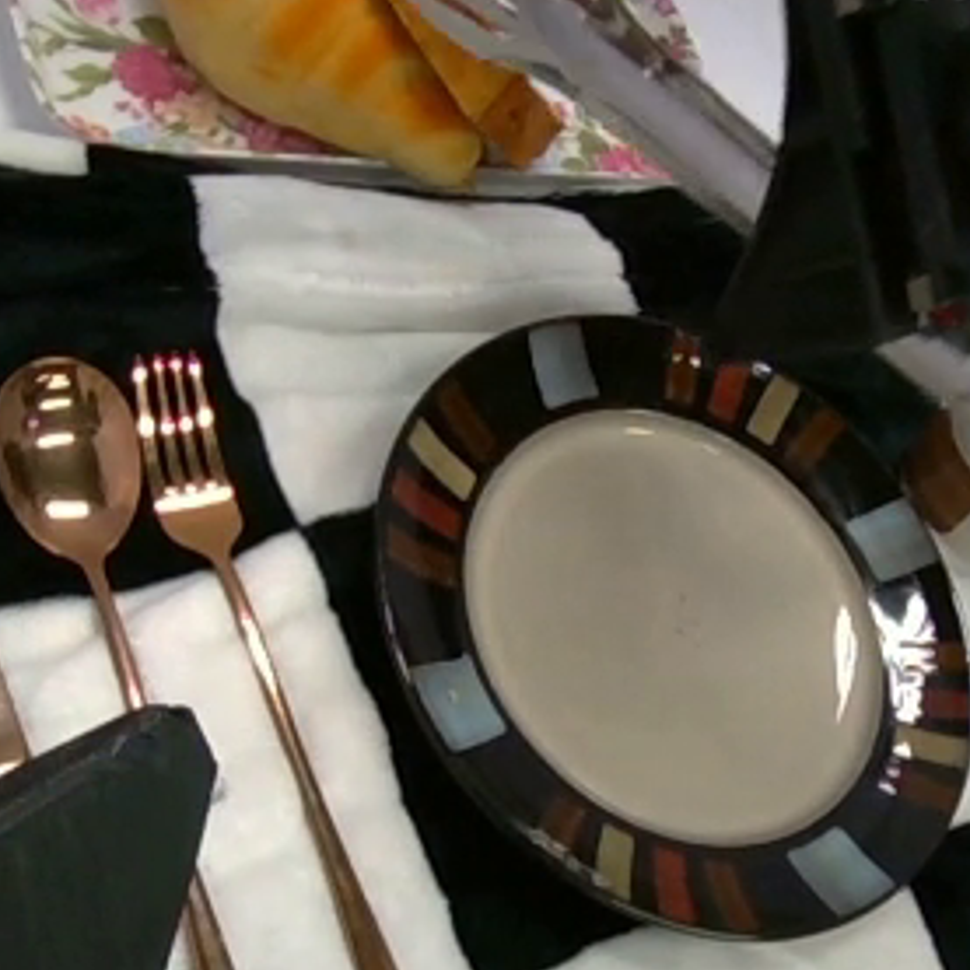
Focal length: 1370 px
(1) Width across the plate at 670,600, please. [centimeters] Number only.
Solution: 22.0
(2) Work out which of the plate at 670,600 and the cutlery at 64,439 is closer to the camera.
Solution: cutlery
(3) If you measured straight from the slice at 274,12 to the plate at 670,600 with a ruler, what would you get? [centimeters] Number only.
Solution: 23.9
